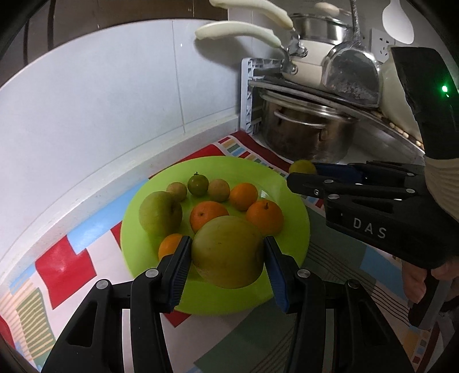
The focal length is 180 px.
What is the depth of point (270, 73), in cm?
29.4
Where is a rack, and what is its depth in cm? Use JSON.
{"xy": [248, 95], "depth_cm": 28.9}
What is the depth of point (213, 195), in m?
0.22
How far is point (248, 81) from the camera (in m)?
0.27
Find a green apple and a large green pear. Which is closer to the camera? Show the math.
Green apple: at (160, 212), depth ≈ 16.5 cm
Large green pear: at (227, 255), depth ≈ 9.1 cm
Depths: 9.1 < 16.5
Closer: large green pear
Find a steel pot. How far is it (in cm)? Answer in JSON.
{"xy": [307, 134], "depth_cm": 25.0}
